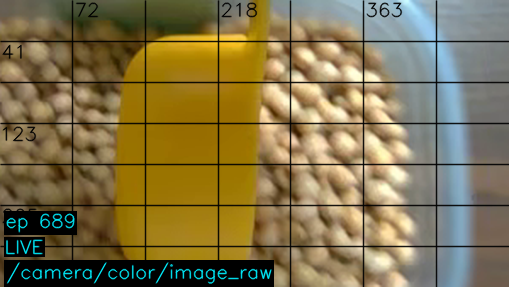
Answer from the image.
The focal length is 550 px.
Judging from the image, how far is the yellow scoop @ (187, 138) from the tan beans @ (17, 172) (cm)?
approx. 7.0cm

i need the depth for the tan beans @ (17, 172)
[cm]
approx. 16.2cm

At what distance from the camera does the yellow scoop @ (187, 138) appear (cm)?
approx. 11.8cm

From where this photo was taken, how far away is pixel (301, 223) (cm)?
approx. 15.2cm

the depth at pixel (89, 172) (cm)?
approx. 16.5cm

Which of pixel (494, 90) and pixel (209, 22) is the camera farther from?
pixel (494, 90)

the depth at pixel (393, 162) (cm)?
approx. 14.8cm

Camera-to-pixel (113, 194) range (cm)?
approx. 16.4cm

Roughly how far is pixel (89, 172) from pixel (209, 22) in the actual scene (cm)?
approx. 5.7cm

